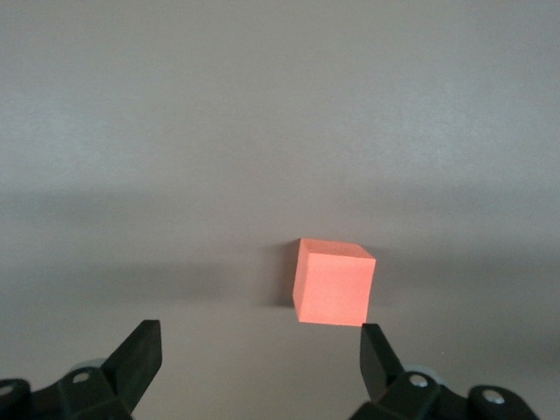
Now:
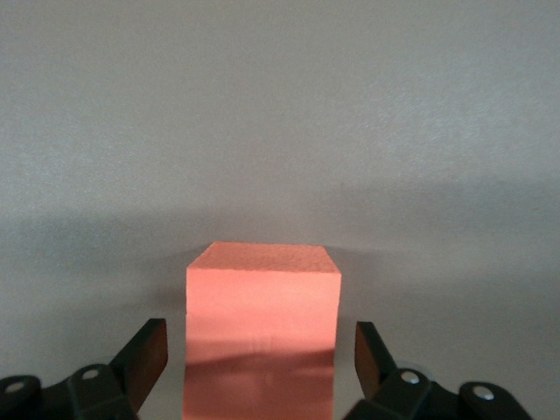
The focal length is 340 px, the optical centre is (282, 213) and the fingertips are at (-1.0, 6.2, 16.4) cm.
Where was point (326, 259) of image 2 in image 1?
[361, 250]
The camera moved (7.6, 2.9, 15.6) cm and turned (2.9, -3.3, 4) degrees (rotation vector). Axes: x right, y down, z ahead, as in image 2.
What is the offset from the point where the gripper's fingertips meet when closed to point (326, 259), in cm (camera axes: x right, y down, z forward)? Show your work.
In image 1: (361, 250)
Lens distortion: small
Without the rotation = (361, 250) rotated by (-2.9, 3.3, -4) degrees = (386, 262)
Parallax in x = 386 − 326 = 60 px
Pixels from centre = 386 − 282 = 104 px
Depth = (focal length × move right − pixels from centre × move ahead) / parallax = (340 × 7.6 − 104 × 15.6) / 60 = (2584 − 1622.4) / 60 = 961.6 / 60 = 16.0 cm
Right of the camera = (x − centre x) × depth / focal length = (326 − 282) × 16.0 / 340 = 2.1 cm
Down from the camera = (y − centre y) × depth / focal length = (259 − 213) × 16.0 / 340 = 2.2 cm
Offset = (right, down, depth) − fingertips = (2.1, 2.2, 16.0) − (-1.0, 6.2, 16.4) = (3.1, -4.0, -0.4) cm
Between the fingers? no
